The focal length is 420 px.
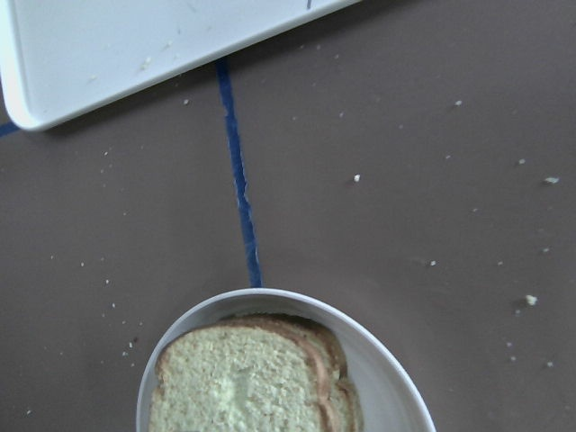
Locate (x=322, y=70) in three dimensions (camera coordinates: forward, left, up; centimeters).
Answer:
(26.5, -2.1, 9.2)

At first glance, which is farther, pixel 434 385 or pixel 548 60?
pixel 434 385

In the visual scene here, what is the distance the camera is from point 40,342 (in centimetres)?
36.0

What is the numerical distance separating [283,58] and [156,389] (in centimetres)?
22.7

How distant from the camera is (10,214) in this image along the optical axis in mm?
369

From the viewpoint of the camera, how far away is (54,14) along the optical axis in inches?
13.45

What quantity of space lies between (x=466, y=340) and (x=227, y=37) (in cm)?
24.7

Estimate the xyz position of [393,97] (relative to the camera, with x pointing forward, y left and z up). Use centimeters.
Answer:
(25.1, -6.3, 7.0)

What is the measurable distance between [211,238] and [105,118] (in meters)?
0.133

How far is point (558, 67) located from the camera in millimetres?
220

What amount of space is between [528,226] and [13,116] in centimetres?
39.2

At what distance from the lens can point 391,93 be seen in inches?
9.88

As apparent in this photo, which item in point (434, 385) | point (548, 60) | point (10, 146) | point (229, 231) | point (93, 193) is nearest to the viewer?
point (548, 60)

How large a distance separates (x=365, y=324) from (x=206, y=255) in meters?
0.121

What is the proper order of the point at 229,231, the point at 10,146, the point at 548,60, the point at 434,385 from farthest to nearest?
the point at 10,146, the point at 229,231, the point at 434,385, the point at 548,60

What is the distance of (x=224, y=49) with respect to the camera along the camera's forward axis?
28.0cm

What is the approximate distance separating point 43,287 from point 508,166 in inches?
14.41

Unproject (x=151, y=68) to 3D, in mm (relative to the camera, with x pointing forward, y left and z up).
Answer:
(308, 102, 108)

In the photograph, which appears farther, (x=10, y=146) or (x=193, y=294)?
(x=10, y=146)

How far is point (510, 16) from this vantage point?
0.227 m

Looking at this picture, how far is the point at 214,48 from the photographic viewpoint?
0.949 ft

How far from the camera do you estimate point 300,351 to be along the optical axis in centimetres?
22.5

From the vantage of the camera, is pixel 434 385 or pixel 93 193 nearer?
pixel 434 385
